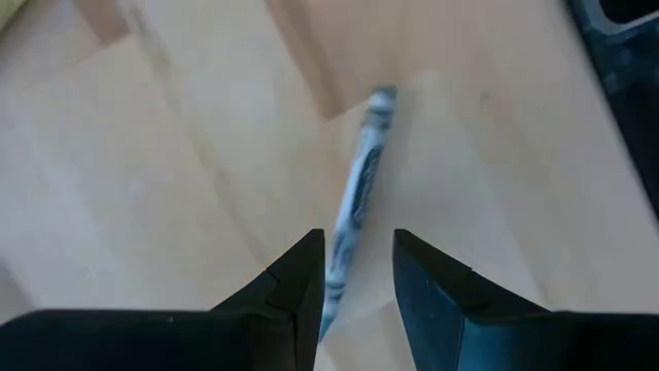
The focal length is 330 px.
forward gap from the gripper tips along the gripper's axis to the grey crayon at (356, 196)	1.5 cm
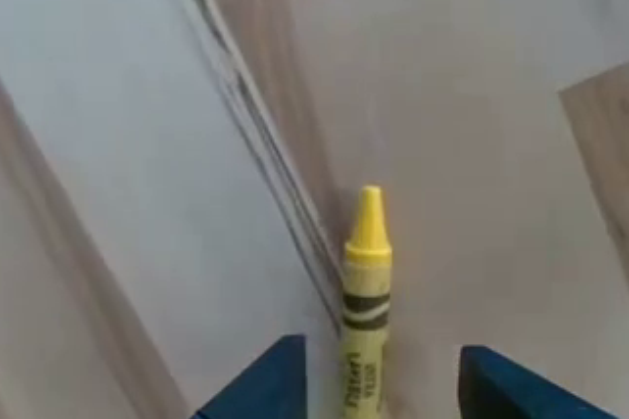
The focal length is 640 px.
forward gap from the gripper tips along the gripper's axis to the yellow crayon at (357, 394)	0.6 cm
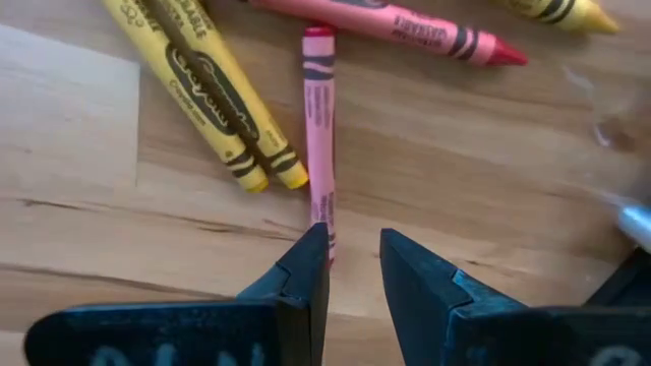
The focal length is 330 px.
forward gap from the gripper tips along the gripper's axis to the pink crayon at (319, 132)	0.9 cm
